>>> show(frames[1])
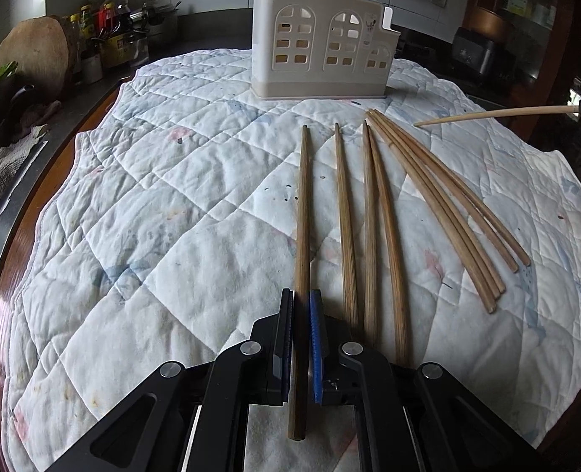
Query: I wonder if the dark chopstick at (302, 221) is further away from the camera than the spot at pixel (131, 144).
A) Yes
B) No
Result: B) No
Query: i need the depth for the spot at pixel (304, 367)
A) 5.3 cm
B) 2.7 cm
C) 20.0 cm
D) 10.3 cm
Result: D) 10.3 cm
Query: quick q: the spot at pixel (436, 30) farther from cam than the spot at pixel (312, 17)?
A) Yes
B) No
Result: A) Yes
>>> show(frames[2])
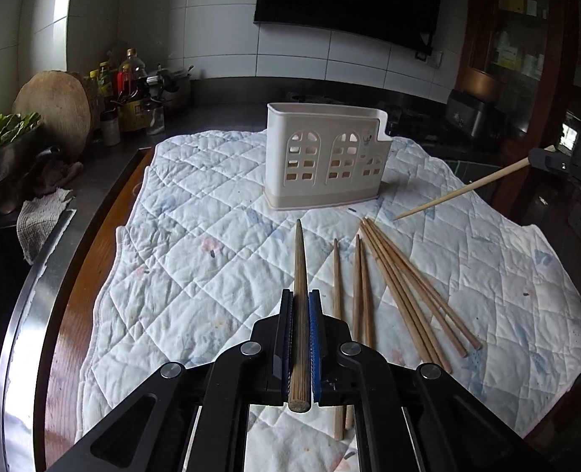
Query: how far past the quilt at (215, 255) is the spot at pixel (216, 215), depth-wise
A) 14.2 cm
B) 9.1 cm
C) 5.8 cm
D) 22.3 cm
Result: C) 5.8 cm
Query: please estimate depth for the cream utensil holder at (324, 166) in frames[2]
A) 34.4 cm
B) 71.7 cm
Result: A) 34.4 cm
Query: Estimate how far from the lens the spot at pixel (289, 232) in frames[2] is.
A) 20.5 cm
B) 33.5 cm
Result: B) 33.5 cm
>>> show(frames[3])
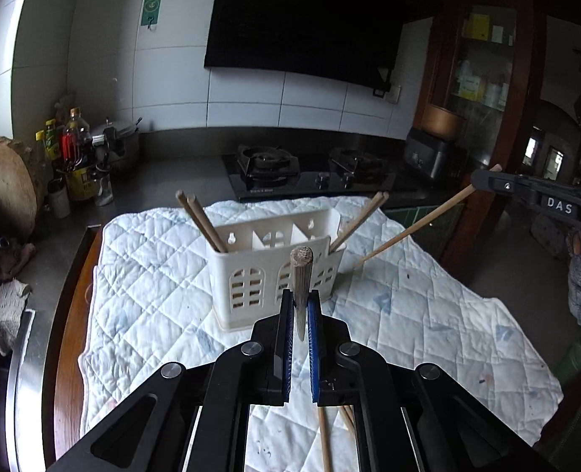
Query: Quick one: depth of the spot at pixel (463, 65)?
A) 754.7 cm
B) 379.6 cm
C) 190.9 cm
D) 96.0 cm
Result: D) 96.0 cm
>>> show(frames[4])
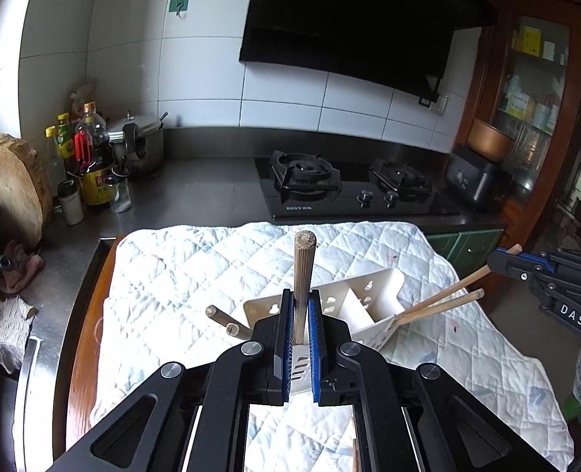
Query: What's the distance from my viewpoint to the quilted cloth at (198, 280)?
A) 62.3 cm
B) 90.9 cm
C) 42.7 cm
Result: C) 42.7 cm
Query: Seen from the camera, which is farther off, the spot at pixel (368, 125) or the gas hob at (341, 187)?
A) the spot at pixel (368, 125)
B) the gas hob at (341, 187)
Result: A) the spot at pixel (368, 125)
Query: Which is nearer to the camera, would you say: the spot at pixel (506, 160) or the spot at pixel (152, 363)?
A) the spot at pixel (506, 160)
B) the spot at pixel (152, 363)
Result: B) the spot at pixel (152, 363)
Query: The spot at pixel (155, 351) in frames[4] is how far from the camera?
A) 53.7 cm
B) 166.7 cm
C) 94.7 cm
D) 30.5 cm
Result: D) 30.5 cm
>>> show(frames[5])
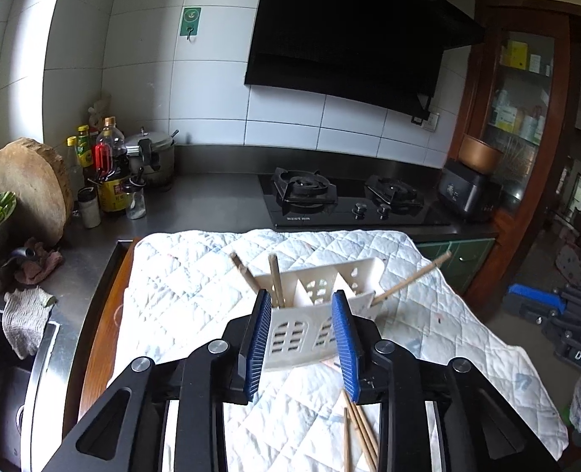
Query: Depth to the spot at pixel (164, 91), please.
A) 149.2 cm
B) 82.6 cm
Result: B) 82.6 cm
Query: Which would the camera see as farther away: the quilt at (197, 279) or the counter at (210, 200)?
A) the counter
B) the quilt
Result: A) the counter
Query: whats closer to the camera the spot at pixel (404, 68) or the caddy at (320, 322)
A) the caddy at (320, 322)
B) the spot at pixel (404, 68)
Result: A) the caddy at (320, 322)
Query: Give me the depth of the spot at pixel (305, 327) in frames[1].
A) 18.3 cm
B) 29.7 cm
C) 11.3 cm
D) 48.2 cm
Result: C) 11.3 cm
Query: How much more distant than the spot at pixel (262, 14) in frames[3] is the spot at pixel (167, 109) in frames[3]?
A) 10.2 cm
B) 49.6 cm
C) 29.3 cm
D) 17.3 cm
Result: D) 17.3 cm
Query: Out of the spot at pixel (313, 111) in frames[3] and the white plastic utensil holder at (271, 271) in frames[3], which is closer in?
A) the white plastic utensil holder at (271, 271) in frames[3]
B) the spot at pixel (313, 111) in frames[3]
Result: A) the white plastic utensil holder at (271, 271) in frames[3]
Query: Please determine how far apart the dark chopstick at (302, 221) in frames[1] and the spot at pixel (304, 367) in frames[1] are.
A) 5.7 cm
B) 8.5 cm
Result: B) 8.5 cm
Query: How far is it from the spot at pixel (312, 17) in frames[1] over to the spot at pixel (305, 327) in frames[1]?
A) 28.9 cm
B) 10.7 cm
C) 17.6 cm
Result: A) 28.9 cm
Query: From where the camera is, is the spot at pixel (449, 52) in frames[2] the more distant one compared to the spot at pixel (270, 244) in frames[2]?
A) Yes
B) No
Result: A) Yes
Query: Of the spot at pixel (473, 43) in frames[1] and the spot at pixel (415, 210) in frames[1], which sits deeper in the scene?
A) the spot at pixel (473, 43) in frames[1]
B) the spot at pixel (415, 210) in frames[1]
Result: A) the spot at pixel (473, 43) in frames[1]
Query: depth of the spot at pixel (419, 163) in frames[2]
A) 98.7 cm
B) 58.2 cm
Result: B) 58.2 cm
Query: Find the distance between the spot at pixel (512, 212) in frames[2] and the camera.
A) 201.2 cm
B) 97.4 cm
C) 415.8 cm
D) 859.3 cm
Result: B) 97.4 cm
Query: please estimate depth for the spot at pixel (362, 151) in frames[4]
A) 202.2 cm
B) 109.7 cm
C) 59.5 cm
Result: B) 109.7 cm
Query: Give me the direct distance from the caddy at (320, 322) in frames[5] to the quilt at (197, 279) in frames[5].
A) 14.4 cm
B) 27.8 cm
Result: B) 27.8 cm
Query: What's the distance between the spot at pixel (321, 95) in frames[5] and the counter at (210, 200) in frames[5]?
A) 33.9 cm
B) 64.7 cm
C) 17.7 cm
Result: B) 64.7 cm
